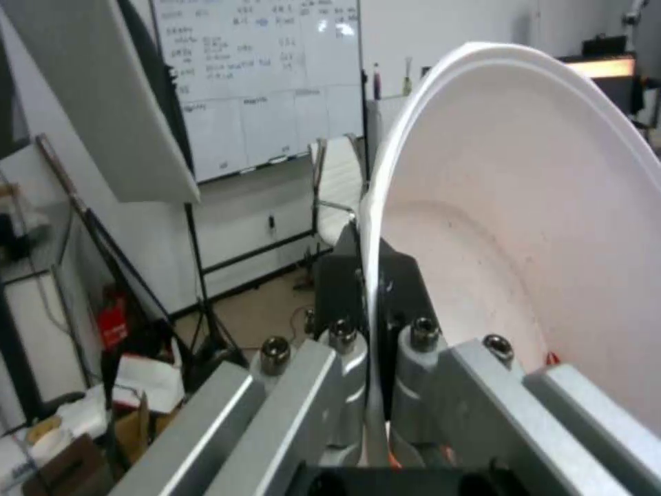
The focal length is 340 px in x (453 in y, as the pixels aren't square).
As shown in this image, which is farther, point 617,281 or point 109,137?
point 109,137

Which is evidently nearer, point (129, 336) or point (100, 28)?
point (100, 28)

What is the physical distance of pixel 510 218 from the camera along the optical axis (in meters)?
0.236

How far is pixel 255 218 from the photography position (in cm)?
294.0

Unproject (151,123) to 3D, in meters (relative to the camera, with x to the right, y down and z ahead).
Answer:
(-0.660, -0.346, 1.226)

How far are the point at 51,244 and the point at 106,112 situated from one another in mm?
600

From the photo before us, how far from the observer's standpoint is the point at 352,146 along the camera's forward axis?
2.619 metres

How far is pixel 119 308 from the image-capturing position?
85.83 inches

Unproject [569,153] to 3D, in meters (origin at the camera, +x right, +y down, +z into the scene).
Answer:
(0.153, -0.045, 0.212)

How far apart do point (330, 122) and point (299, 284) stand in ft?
3.669

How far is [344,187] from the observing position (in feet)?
8.148

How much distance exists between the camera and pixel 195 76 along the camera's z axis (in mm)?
2276

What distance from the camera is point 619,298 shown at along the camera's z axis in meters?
0.208

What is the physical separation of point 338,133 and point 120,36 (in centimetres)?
213.2

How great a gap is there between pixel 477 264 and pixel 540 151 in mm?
67

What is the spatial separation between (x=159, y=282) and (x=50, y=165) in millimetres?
907

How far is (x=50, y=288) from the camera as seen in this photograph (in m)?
1.305

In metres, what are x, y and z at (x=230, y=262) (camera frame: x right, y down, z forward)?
(-0.807, 0.085, 2.707)

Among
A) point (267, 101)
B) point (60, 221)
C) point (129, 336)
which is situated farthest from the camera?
point (267, 101)

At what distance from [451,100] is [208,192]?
8.843 feet

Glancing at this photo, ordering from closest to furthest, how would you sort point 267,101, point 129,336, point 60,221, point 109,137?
point 109,137, point 60,221, point 129,336, point 267,101

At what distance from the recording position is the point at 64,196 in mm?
2116
